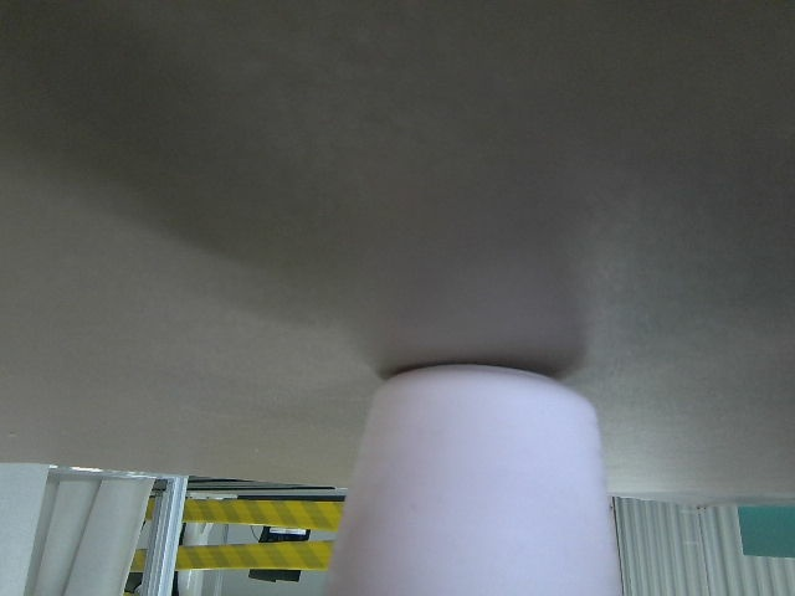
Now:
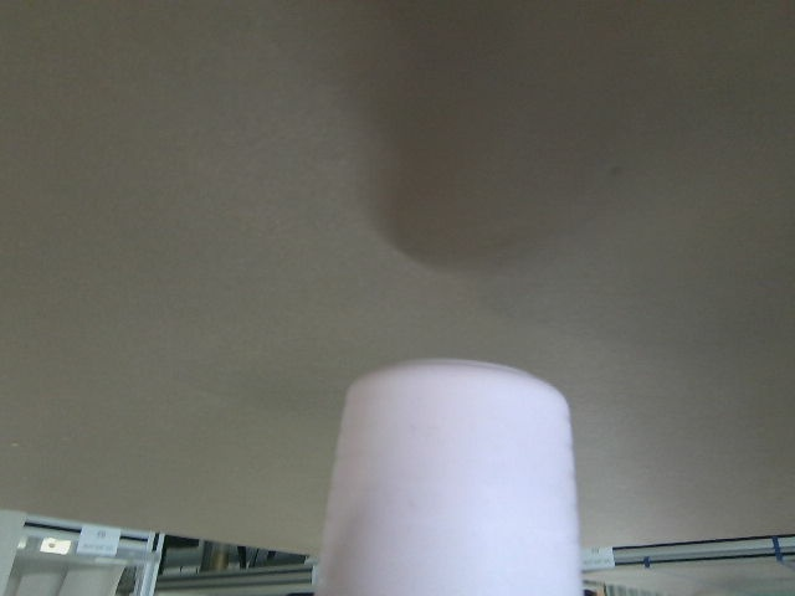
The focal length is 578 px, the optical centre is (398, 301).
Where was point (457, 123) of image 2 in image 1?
[613, 206]
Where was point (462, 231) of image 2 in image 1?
[570, 313]
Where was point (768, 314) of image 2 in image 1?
out of view
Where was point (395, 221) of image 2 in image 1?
[472, 303]
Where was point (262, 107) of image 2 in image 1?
[266, 185]
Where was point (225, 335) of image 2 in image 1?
[232, 381]
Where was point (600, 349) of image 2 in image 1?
[707, 398]
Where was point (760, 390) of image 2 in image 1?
out of view
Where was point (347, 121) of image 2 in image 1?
[415, 202]
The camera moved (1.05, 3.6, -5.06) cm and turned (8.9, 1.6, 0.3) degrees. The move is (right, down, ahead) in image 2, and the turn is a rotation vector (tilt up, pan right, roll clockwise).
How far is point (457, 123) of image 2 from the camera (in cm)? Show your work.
Match in image 1: (613, 206)
Lens distortion: small
With the camera's turn undone = (613, 206) rotated by (-8.9, -1.6, -0.3) degrees = (592, 296)
Shift in y = 296 - 123 = 173 px
Pixels from centre = 296 - 301 = -5 px
Depth = (focal length * move down - pixels from centre * move ahead) / shift = (578 * 3.6 - (-5) * (-5.06)) / 173 = (2080.8 - 25.3) / 173 = 2055.5 / 173 = 11.9 cm
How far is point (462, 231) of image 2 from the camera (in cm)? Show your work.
Match in image 1: (570, 313)
Lens distortion: small
With the camera's turn undone = (570, 313) rotated by (-8.9, -1.6, -0.3) degrees = (555, 403)
Shift in y = 403 - 231 = 172 px
Pixels from centre = 403 - 301 = 102 px
Depth = (focal length * move down - pixels from centre * move ahead) / shift = (578 * 3.6 - 102 * (-5.06)) / 172 = (2080.8 - (-516.12)) / 172 = 2596.92 / 172 = 15.1 cm
